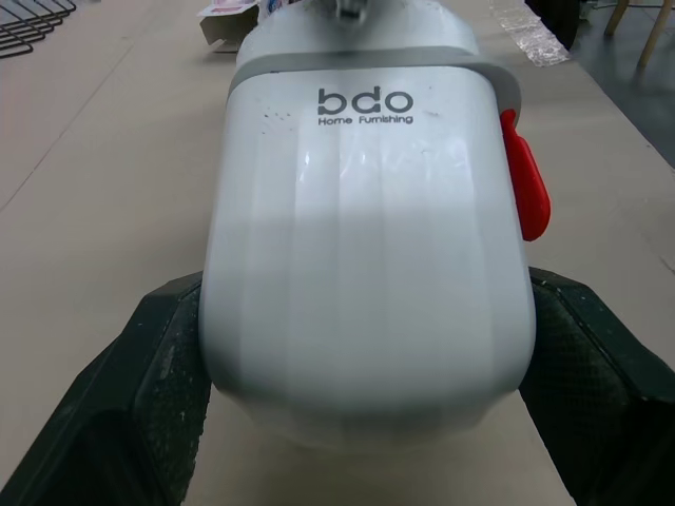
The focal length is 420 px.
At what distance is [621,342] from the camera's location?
0.062m

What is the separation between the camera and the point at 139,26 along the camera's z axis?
473 millimetres

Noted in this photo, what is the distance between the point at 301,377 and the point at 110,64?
0.459m

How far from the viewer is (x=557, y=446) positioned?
7.2 centimetres

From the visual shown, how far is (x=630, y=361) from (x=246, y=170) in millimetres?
72

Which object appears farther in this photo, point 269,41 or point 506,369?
point 269,41

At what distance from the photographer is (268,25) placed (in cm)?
9.6

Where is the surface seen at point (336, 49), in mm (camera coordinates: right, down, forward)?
(0, -45, 91)

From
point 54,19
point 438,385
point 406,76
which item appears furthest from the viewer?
point 54,19

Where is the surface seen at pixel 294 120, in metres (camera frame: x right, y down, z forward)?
(-0.009, -0.027, 0.084)

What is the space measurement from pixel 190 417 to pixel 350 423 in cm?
2.9

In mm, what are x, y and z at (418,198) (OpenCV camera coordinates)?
(14, -10, 75)

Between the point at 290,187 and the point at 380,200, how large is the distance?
17mm

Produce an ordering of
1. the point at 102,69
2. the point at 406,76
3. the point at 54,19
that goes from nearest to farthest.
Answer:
the point at 406,76 → the point at 102,69 → the point at 54,19

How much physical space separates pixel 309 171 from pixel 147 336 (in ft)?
0.132

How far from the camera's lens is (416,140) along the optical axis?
0.081m

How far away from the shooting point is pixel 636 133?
21.5 centimetres

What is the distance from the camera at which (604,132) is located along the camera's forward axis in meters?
0.220

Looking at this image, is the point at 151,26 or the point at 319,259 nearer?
the point at 319,259

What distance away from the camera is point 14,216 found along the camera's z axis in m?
0.258

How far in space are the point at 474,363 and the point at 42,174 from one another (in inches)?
12.92

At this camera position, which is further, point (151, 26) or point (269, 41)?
point (151, 26)

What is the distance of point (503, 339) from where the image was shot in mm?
66
